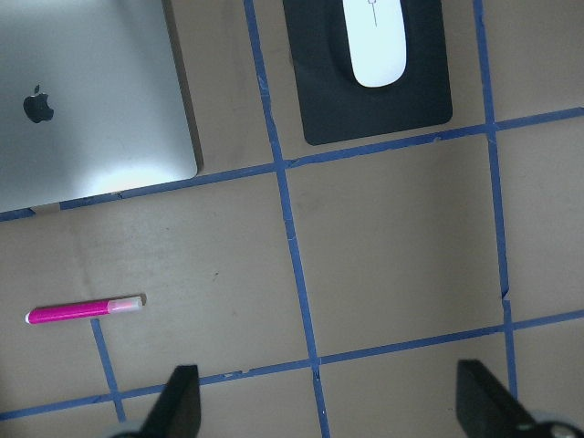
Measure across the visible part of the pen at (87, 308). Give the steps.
Physical size ≈ 13.7 cm
Edges: (24, 317), (141, 302)
Apparent size = √((141 - 24)² + (317 - 302)²) = 118 px
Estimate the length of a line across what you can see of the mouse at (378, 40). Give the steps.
Physical size ≈ 5.9 cm
Edges: (349, 45), (405, 37)
Apparent size = √((405 - 349)² + (45 - 37)²) = 57 px
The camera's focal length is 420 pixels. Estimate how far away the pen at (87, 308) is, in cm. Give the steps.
Depth = focal length · physical size / apparent size = 420 · 13.7 / 118 = 48.8 cm
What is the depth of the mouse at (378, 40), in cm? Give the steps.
Depth = focal length · physical size / apparent size = 420 · 5.9 / 57 = 43.5 cm
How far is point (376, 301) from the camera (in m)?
0.505
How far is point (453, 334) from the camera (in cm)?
51.4
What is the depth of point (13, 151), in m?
0.460
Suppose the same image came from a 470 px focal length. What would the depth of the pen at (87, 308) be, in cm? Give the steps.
Depth = focal length · physical size / apparent size = 470 · 13.7 / 118 = 54.6 cm
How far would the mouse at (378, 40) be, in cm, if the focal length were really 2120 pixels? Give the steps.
Depth = focal length · physical size / apparent size = 2120 · 5.9 / 57 = 219.4 cm
